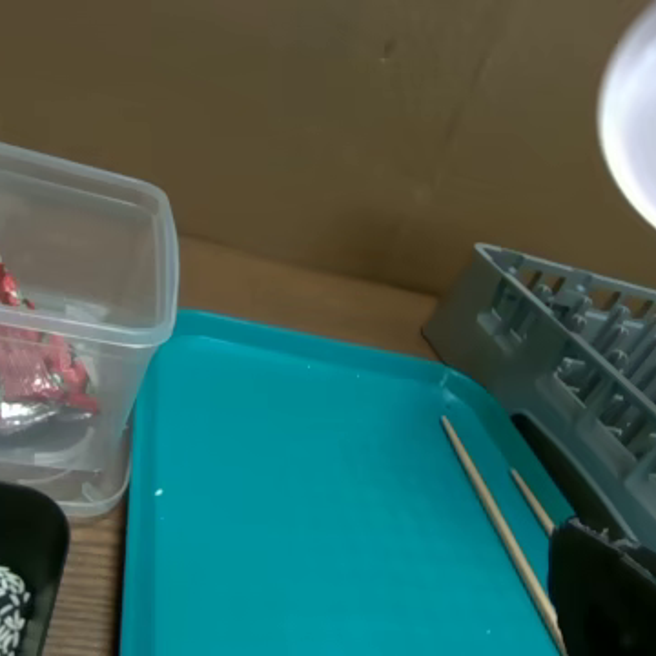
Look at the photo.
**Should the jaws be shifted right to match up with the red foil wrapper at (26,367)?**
no

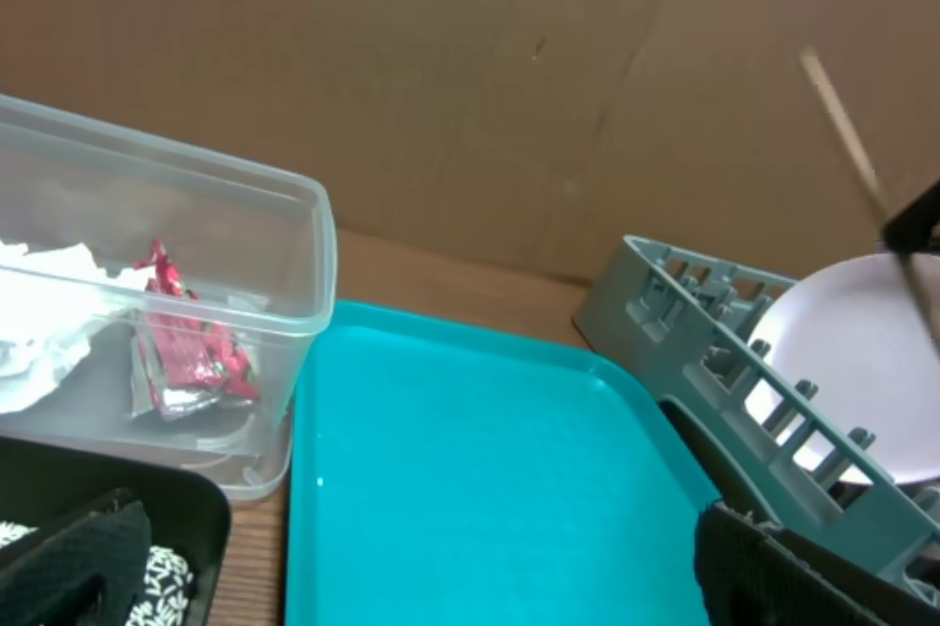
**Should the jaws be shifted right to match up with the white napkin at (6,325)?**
no

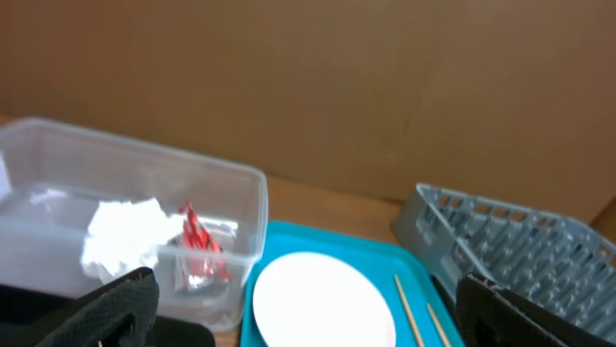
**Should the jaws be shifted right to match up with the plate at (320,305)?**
yes

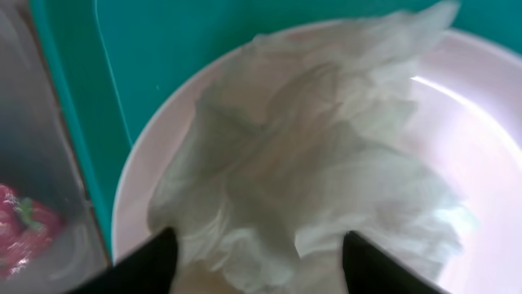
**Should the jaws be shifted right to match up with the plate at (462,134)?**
yes

